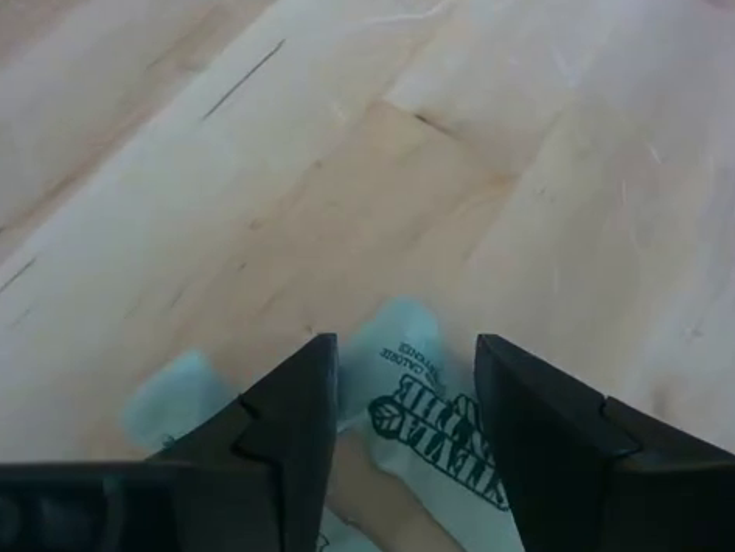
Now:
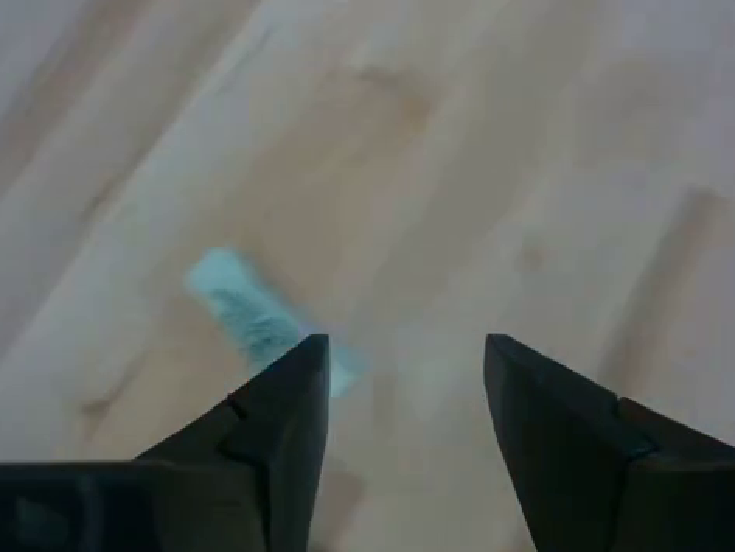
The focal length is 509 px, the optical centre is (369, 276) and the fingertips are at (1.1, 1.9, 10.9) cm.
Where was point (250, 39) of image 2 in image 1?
[257, 52]
